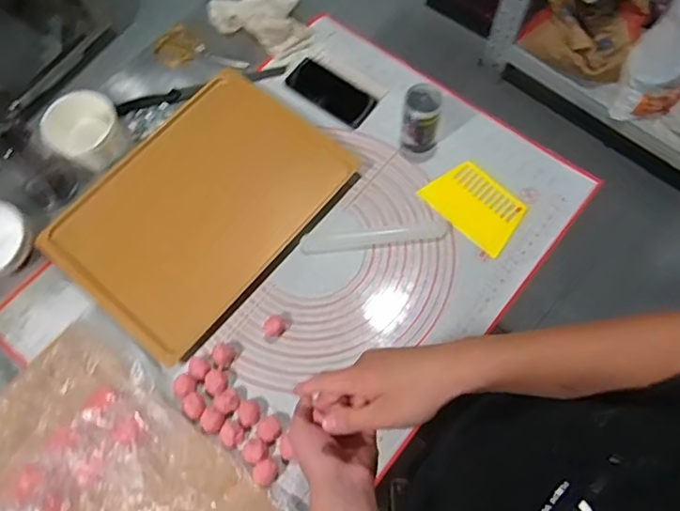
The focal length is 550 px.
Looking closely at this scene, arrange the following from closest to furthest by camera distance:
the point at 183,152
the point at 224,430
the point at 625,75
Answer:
the point at 224,430 < the point at 183,152 < the point at 625,75

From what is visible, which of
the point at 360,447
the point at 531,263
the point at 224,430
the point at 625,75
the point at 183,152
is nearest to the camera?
the point at 360,447

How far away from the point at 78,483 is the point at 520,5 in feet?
5.313

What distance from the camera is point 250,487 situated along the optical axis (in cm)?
72.5

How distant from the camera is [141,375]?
2.538 ft

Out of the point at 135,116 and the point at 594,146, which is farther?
the point at 594,146

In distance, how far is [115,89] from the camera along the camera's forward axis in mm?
2234

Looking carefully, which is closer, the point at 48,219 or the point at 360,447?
the point at 360,447

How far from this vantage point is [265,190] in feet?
2.977

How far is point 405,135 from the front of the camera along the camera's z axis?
2.954 feet

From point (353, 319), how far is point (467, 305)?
17.2cm

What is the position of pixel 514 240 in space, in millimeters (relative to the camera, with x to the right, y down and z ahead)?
(273, -23, 864)

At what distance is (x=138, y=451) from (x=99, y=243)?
0.328 meters

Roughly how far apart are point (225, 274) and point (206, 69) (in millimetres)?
421

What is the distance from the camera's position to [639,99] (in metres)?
1.596

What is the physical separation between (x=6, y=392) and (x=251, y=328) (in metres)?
0.330

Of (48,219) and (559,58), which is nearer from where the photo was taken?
(48,219)

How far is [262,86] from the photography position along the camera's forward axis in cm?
97.8

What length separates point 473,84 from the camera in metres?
2.094

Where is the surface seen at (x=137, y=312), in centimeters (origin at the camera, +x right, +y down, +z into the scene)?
(-30.1, 8.5, 82.2)

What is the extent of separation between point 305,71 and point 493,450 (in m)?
0.742

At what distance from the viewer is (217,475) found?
728mm

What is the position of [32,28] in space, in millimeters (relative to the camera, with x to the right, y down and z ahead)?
(-1107, -816, 1987)
